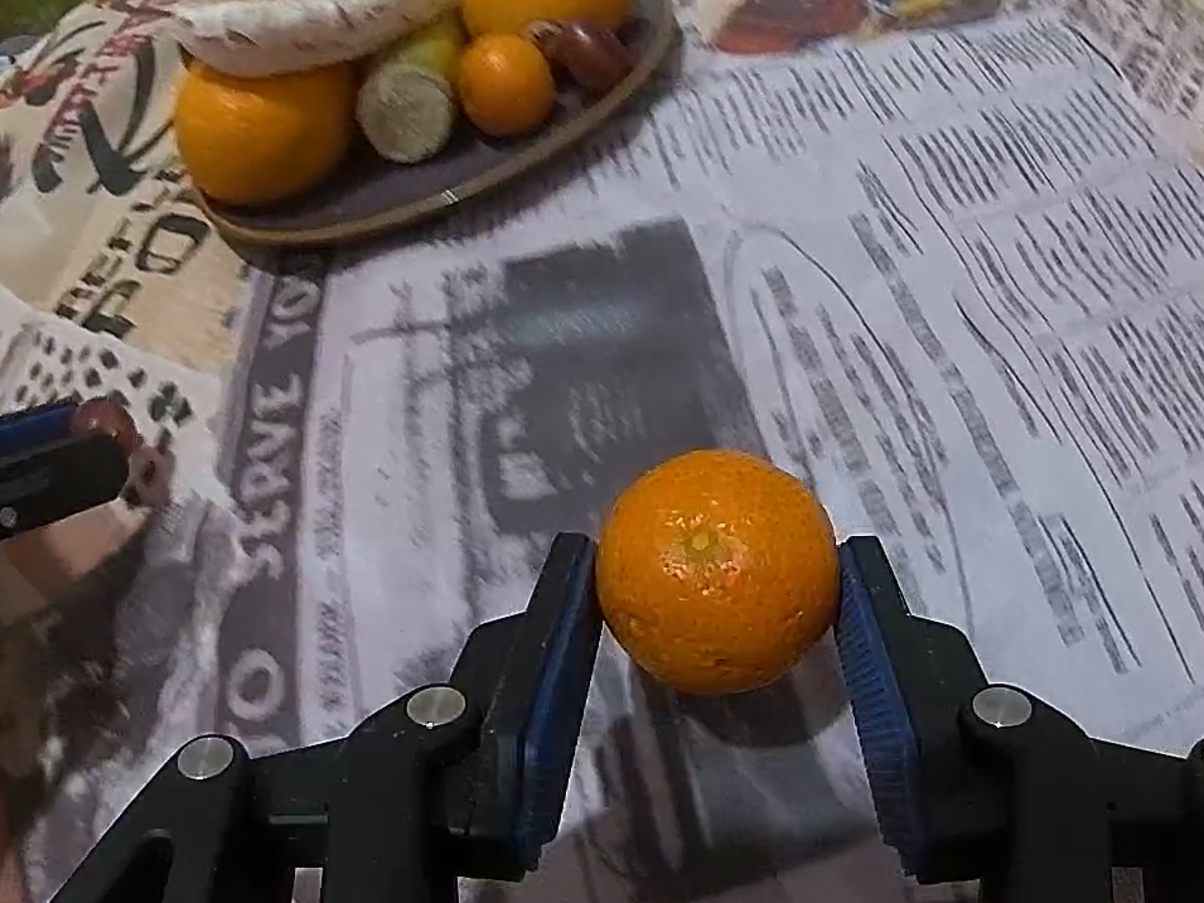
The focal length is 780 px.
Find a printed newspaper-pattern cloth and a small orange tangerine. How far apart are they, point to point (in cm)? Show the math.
Printed newspaper-pattern cloth: at (985, 241), depth ≈ 20.6 cm
Small orange tangerine: at (715, 589), depth ≈ 10.4 cm
Difference in the image plane ≈ 10.0 cm
Depth difference = 20.6 - 10.4 = 10.2 cm
Straight-line distance = √(difference in the image plane² + depth difference²) = √(10.0² + 10.2²) = 14.3 cm
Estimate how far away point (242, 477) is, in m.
0.17
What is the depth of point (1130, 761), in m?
0.07
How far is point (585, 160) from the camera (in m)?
0.24
